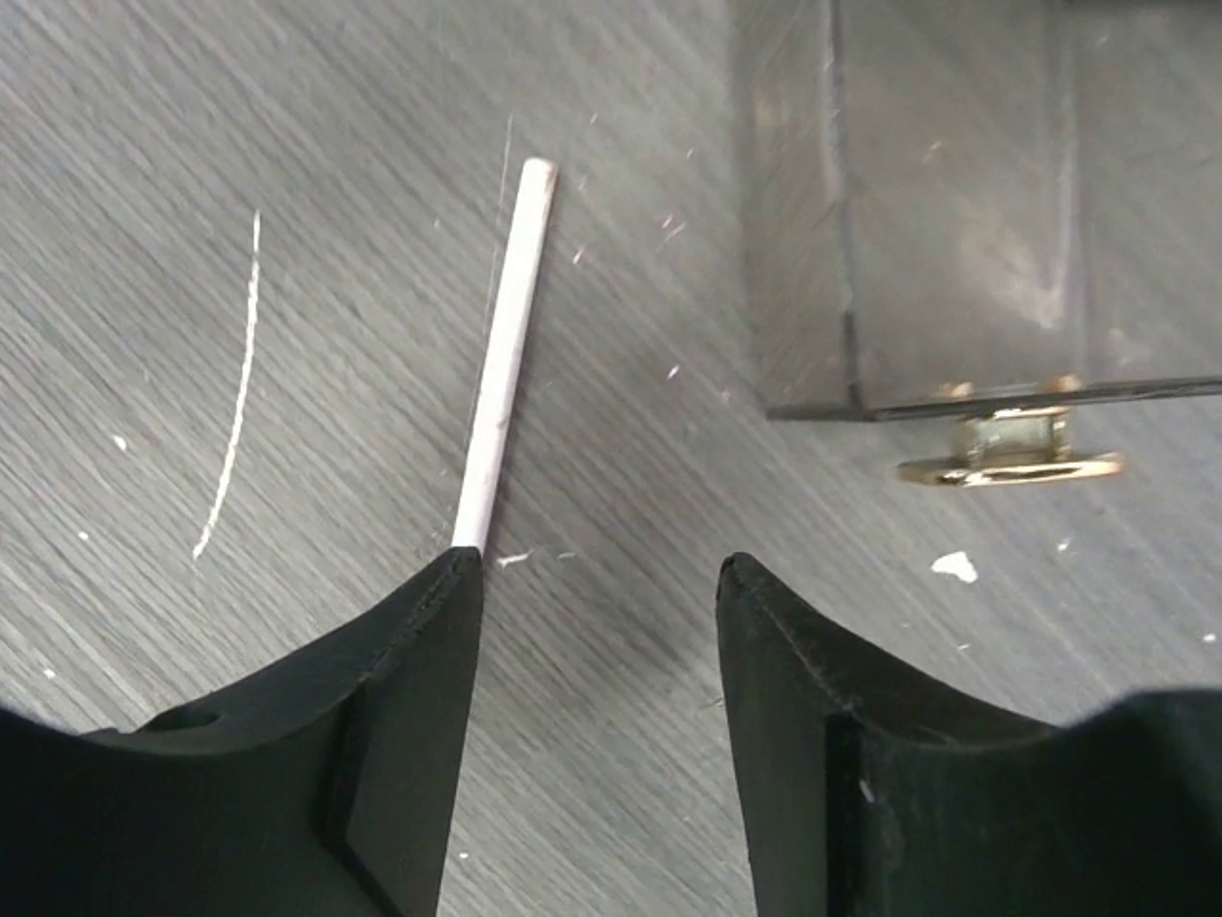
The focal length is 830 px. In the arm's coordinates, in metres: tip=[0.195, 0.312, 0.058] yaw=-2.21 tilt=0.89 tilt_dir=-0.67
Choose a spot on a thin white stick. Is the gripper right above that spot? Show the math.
Thin white stick: pixel (527, 230)
Going straight down, the gripper lands at: (588, 548)
Offset right in the picture ≈ -0.014 m
Offset up in the picture ≈ 0.072 m
Picture right, in the arm's axes = (cos(yaw), sin(yaw)) = (cos(-2.21), sin(-2.21)) = (-0.597, -0.803)
Picture up, in the arm's axes = (-sin(yaw), cos(yaw)) = (0.803, -0.597)
Move = offset right × picture right + offset up × picture up = -0.014 × (-0.597, -0.803) + 0.072 × (0.803, -0.597) = (0.066, -0.032) m
Goal = tip + move = (0.195, 0.312) + (0.066, -0.032) = (0.261, 0.280) m
Length of the move = √(0.066² + (-0.032)²) = 0.073 m
Lined up (within 0.02 m)? 0.073 ≥ 0.02, so no
